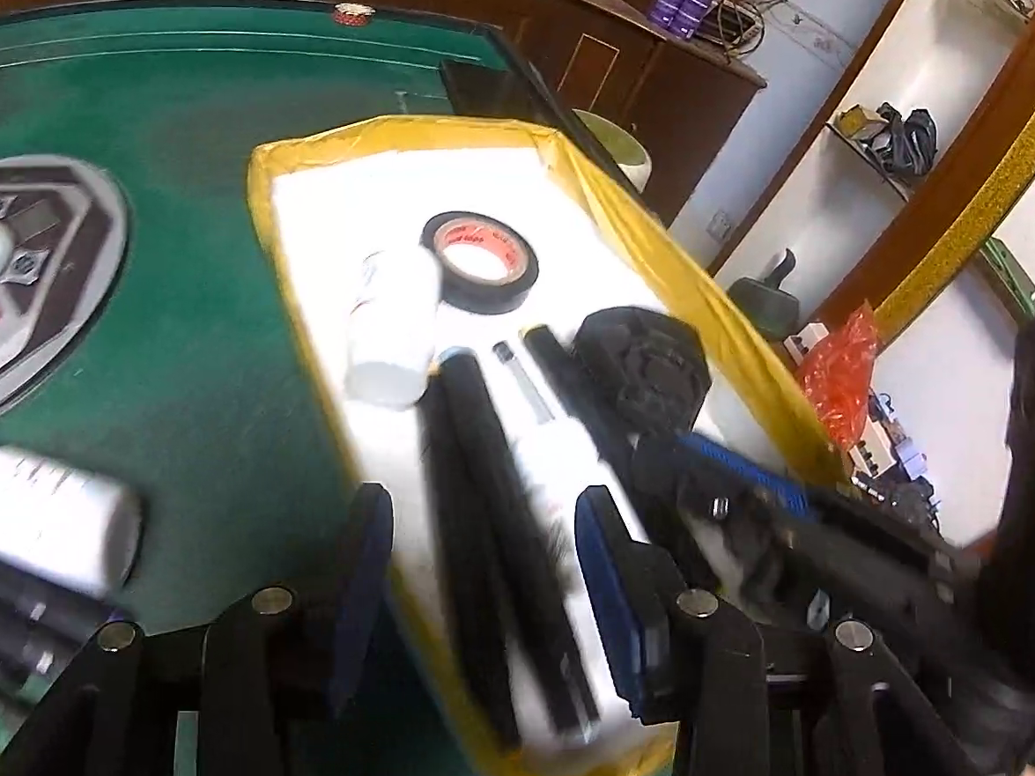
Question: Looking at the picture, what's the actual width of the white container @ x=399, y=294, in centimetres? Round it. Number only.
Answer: 3

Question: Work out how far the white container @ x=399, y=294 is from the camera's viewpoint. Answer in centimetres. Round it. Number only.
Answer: 20

